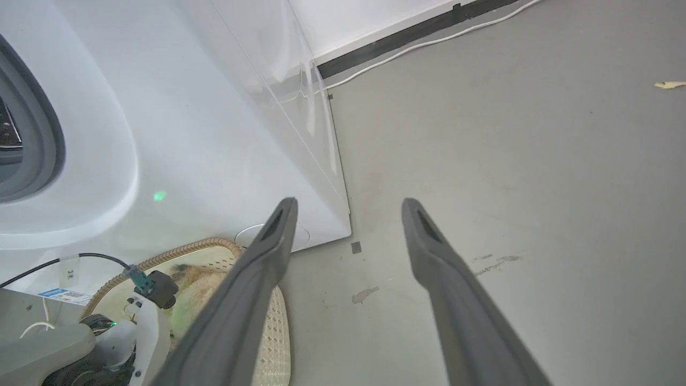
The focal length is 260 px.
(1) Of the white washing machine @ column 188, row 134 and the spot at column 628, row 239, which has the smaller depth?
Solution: The white washing machine @ column 188, row 134 is nearer the lens.
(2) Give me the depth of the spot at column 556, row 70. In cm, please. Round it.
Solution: I'd say 51 cm.
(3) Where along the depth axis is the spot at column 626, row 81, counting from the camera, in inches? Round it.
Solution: I'd say 18 in.
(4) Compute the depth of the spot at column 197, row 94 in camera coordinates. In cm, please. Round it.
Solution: I'd say 20 cm.
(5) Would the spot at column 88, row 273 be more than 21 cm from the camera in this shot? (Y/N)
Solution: Y
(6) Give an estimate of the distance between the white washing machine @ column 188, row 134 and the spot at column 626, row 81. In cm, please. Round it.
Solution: The distance is about 71 cm.
